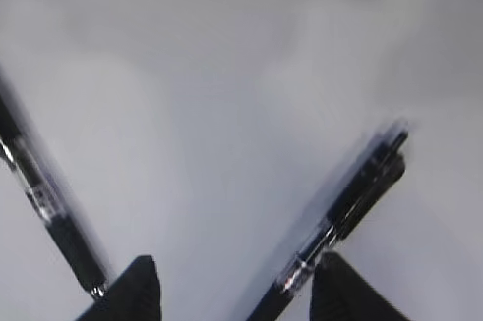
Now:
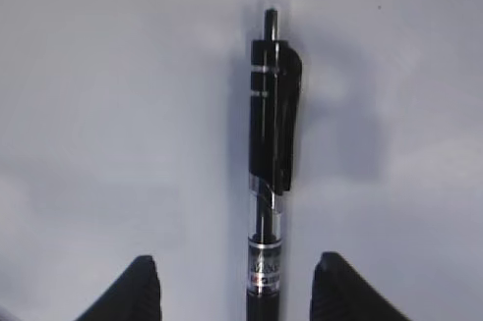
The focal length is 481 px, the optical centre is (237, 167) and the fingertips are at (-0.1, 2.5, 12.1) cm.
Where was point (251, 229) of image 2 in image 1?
[302, 248]
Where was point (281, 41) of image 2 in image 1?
[397, 155]
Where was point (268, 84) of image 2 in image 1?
[374, 174]
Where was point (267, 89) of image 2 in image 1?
[372, 176]
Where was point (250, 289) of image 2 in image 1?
[277, 283]
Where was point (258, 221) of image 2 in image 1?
[311, 246]
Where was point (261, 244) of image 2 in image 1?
[304, 263]
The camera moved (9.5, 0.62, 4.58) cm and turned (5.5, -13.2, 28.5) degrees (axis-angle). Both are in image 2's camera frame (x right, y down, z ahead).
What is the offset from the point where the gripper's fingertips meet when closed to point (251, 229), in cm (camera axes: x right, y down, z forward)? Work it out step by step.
Same point in image 1: (302, 248)
Lens distortion: small
Corrected for the turn = (302, 248) rotated by (-5.5, 13.2, -28.5) degrees = (465, 228)
Disparity in x = 465 - 251 = 214 px
Pixels from centre = 465 - 237 = 228 px
Depth = (focal length * move right - pixels from centre * move ahead) / disparity = (481 * 9.5 - 228 * 4.58) / 214 = (4569.5 - 1044.24) / 214 = 3525.26 / 214 = 16.5 cm
Right of the camera = (x - centre x) * depth / focal length = (251 - 237) * 16.5 / 481 = 0.5 cm
Down from the camera = (y - centre y) * depth / focal length = (229 - 167) * 16.5 / 481 = 2.1 cm
Offset = (right, down, depth) - fingertips = (0.5, 2.1, 16.5) - (-0.1, 2.5, 12.1) = (0.6, -0.4, 4.4) cm
Between the fingers? no
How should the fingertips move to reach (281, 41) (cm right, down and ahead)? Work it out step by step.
Same point in image 1: (397, 155)
Lens distortion: small
Corrected for the turn = (397, 155) rotated by (-5.5, 13.2, -28.5) degrees = (509, 89)
Disparity in x = 509 - 281 = 228 px
Pixels from centre = 509 - 237 = 272 px
Depth = (focal length * move right - pixels from centre * move ahead) / disparity = (481 * 9.5 - 272 * 4.58) / 228 = (4569.5 - 1245.76) / 228 = 3323.74 / 228 = 14.6 cm
Right of the camera = (x - centre x) * depth / focal length = (281 - 237) * 14.6 / 481 = 1.3 cm
Down from the camera = (y - centre y) * depth / focal length = (41 - 167) * 14.6 / 481 = -3.8 cm
Offset = (right, down, depth) - fingertips = (1.3, -3.8, 14.6) - (-0.1, 2.5, 12.1) = (1.4, -6.3, 2.5) cm
Between the fingers? no
